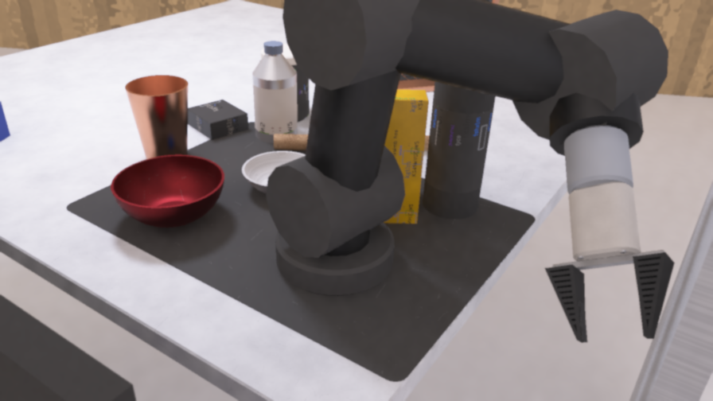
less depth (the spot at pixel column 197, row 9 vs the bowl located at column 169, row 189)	The bowl located at column 169, row 189.
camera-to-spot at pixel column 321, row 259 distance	0.66 m.
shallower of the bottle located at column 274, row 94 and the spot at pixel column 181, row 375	The bottle located at column 274, row 94.
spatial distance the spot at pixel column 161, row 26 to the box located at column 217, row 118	0.69 m.
